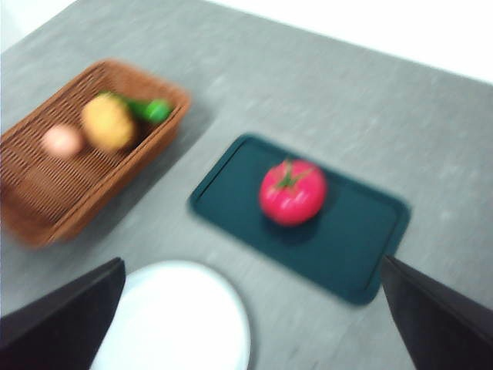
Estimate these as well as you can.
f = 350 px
the tomato at (293,188) width (centimeters) ... 8.0
the tomato at (293,188) distance to camera (centimeters) ... 40.9
camera depth of the tray at (336,250) (centimeters) ... 43.2
distance from camera to the brown wicker basket at (51,196) (centimeters) ... 49.9
